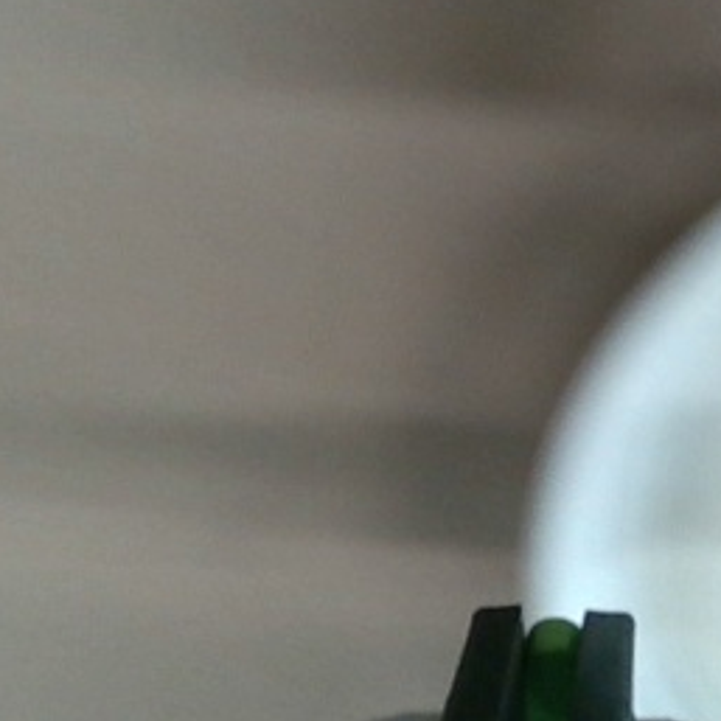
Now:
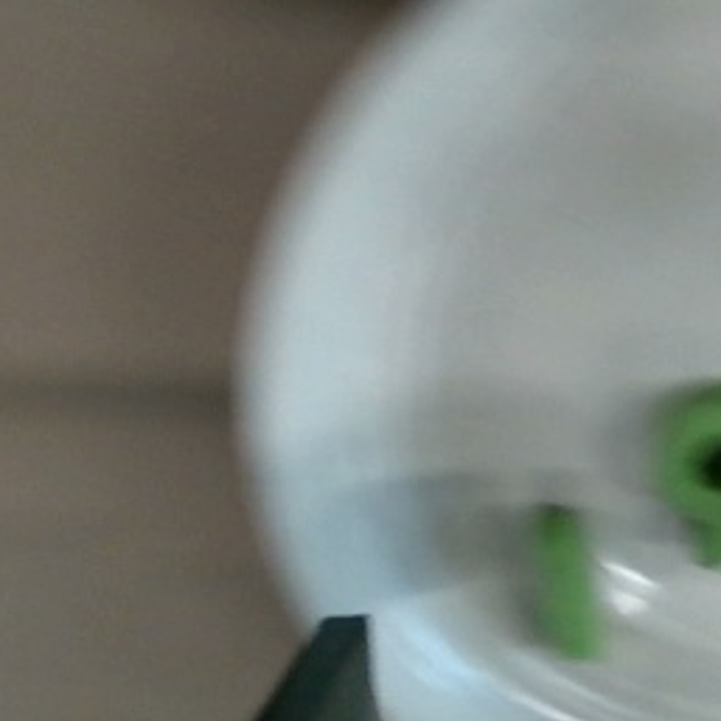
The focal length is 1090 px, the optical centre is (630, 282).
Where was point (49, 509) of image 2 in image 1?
[304, 590]
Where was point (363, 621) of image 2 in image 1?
on the gripper
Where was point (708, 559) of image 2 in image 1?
out of view
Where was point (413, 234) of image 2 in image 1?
[676, 378]
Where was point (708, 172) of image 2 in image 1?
out of view
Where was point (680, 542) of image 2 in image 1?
out of view
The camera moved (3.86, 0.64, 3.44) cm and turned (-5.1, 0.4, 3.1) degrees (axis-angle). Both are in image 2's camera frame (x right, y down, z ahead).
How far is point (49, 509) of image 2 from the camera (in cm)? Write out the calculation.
Match in image 1: (304, 590)
Lens distortion: small
Corrected for the turn = (304, 590) rotated by (5.1, -0.4, -3.1) degrees = (317, 505)
Disparity in x = 317 - 49 = 268 px
Pixels from centre = 317 - 630 = -313 px
Depth = (focal length × move right - pixels from centre × move ahead) / disparity = (1090 × 3.86 - (-313) × 3.44) / 268 = (4207.4 - (-1076.72)) / 268 = 5284.12 / 268 = 19.7 cm
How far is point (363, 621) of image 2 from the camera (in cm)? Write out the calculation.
Match in image 1: it moves with the camera, so can't triangulate
Depth ≈ 15.5 cm
